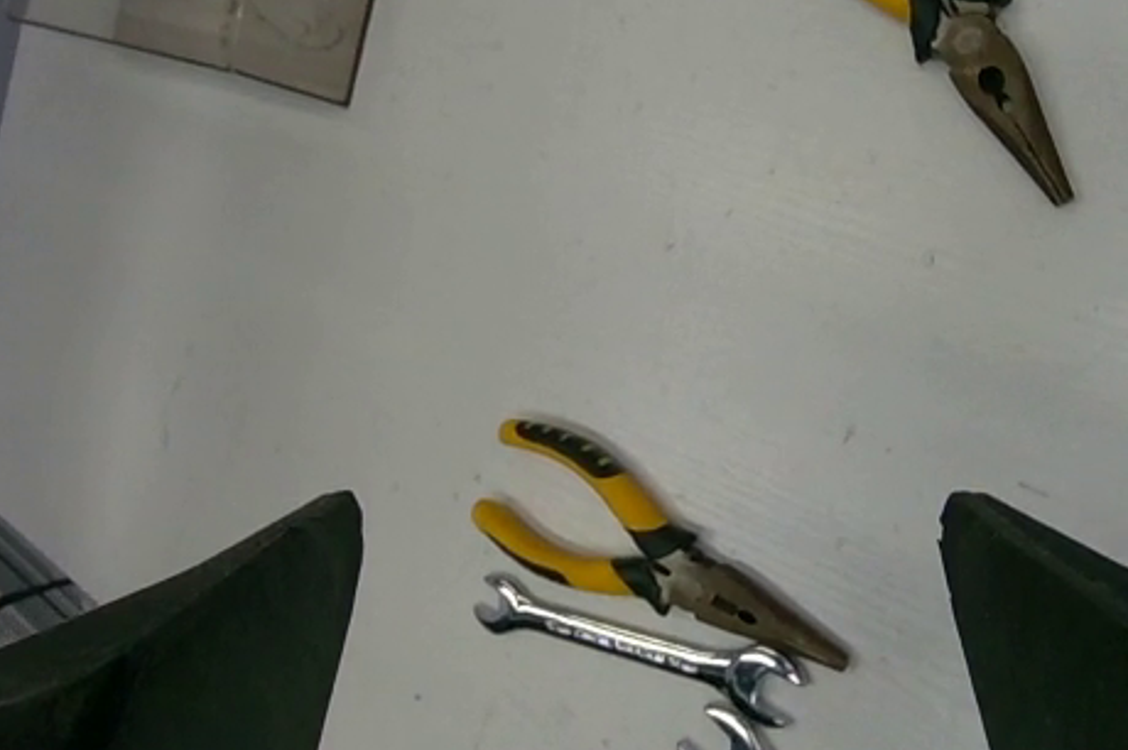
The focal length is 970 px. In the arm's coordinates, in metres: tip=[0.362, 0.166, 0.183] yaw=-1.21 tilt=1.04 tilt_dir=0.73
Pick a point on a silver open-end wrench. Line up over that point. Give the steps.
Silver open-end wrench: pixel (736, 672)
Spot straight below the gripper: (962, 484)
Error right in the image ≈ -0.082 m
Error up in the image ≈ -0.067 m
Image right, in the arm's axes = (cos(yaw), sin(yaw)) = (cos(-1.21), sin(-1.21)) = (0.353, -0.936)
Image up, in the arm's axes = (-sin(yaw), cos(yaw)) = (0.936, 0.353)
Move = error right * image right + error up * image up = -0.082 * (0.353, -0.936) + (-0.067) * (0.936, 0.353) = (-0.092, 0.053) m
New position = tip + move = (0.362, 0.166) + (-0.092, 0.053) = (0.270, 0.219) m
Distance to move = sqrt((-0.092)^2 + 0.053^2) = 0.106 m
Lined up before moving (within 0.02 m)? 0.106 >= 0.02, so no
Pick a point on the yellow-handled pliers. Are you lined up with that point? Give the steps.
Yellow-handled pliers: pixel (955, 30)
Spot straight below the gripper: (962, 484)
Error right in the image ≈ 0.008 m
Error up in the image ≈ 0.146 m
Image right, in the arm's axes = (cos(yaw), sin(yaw)) = (cos(-1.21), sin(-1.21)) = (0.353, -0.936)
Image up, in the arm's axes = (-sin(yaw), cos(yaw)) = (0.936, 0.353)
Move = error right * image right + error up * image up = 0.008 * (0.353, -0.936) + 0.146 * (0.936, 0.353) = (0.139, 0.044) m
New position = tip + move = (0.362, 0.166) + (0.139, 0.044) = (0.501, 0.210) m
Distance to move = sqrt(0.139^2 + 0.044^2) = 0.146 m
Lined up (within 0.02 m)? 0.146 >= 0.02, so no
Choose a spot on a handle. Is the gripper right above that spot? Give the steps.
Handle: pixel (910, 3)
Spot straight below the gripper: (962, 484)
Error right in the image ≈ -0.006 m
Error up in the image ≈ 0.158 m
Image right, in the arm's axes = (cos(yaw), sin(yaw)) = (cos(-1.21), sin(-1.21)) = (0.353, -0.936)
Image up, in the arm's axes = (-sin(yaw), cos(yaw)) = (0.936, 0.353)
Move = error right * image right + error up * image up = -0.006 * (0.353, -0.936) + 0.158 * (0.936, 0.353) = (0.146, 0.061) m
New position = tip + move = (0.362, 0.166) + (0.146, 0.061) = (0.508, 0.227) m
Distance to move = sqrt(0.146^2 + 0.061^2) = 0.158 m
Lined up (within 0.02 m)? 0.158 >= 0.02, so no
